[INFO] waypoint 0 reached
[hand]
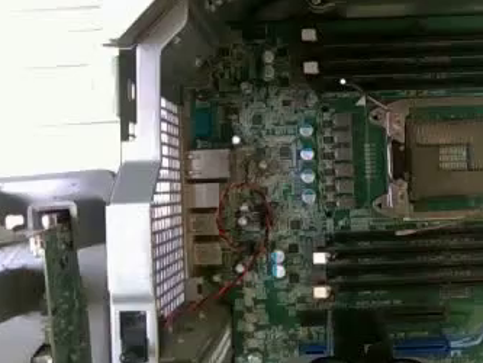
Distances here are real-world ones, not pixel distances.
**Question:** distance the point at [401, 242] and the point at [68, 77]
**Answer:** 24.5 cm

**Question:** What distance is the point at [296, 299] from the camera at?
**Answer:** 36.5 cm

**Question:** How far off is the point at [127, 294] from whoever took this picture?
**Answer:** 21.9 cm

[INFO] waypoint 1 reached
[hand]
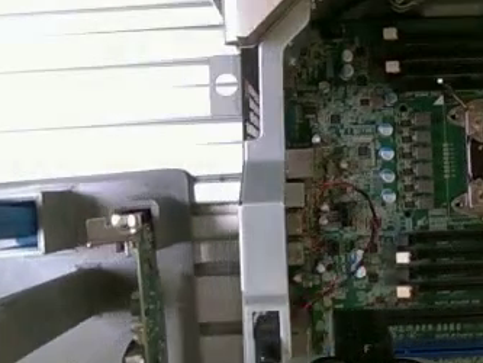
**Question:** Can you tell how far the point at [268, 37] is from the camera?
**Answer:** 22.8 cm

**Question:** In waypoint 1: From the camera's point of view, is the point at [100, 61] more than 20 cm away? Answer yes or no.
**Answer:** yes

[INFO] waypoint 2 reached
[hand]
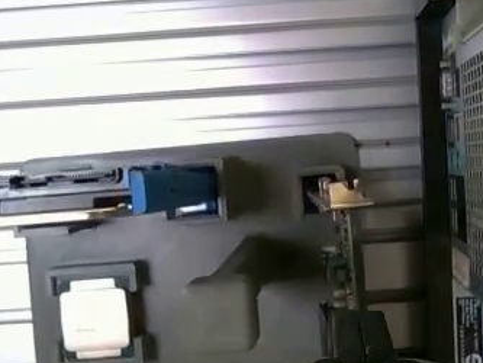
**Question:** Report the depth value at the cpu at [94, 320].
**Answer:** 36.1 cm

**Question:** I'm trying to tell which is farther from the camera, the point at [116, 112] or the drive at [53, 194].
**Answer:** the point at [116, 112]

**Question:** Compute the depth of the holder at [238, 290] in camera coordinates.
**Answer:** 22.7 cm

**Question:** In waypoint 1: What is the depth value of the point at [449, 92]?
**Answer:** 35.2 cm

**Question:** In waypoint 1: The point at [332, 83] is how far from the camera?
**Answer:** 36.3 cm

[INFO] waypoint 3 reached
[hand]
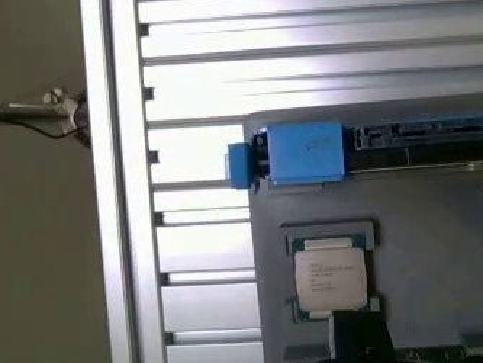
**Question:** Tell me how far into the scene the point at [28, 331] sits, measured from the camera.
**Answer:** 129.5 cm

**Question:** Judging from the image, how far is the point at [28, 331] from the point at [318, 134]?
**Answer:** 125.0 cm

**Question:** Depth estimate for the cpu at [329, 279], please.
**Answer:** 33.3 cm

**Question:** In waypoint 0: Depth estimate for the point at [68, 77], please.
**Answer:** 39.6 cm

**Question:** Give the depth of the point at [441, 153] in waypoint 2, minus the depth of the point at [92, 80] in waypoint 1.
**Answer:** -6.2 cm

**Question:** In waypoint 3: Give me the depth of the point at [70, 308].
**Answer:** 127.2 cm

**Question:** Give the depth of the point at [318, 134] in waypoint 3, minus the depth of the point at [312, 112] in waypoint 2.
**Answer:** -17.0 cm

